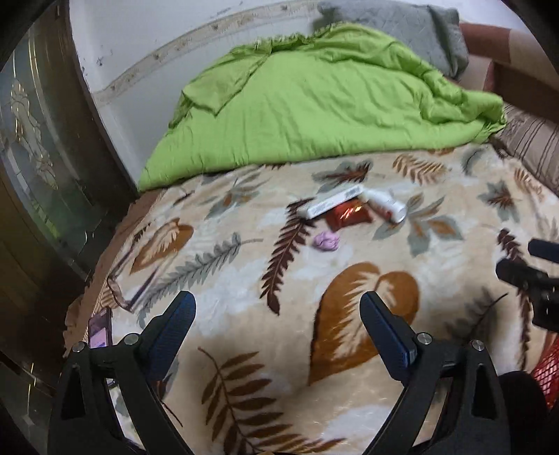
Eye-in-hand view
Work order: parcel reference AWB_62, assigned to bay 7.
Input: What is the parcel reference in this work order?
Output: The parcel reference is AWB_62.
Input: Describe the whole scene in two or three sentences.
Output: A bed is covered with a pale cloth printed with brown and grey leaves, and a bright green cover lies across the far end near some pillows. A few small items, including a white box-like object, a reddish packet, a white bottle-like object and a small purple item, sit together near the middle. Dark gripper parts show along the lower and right edges.
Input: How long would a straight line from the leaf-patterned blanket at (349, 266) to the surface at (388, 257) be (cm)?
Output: 5.6
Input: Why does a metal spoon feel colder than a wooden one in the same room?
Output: Metal conducts heat away from your hand faster than wood does.
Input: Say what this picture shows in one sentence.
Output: It shows a few small objects grouped on a leaf-patterned bed cover, with a bright green cover behind them.
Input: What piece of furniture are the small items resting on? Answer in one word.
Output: Bed
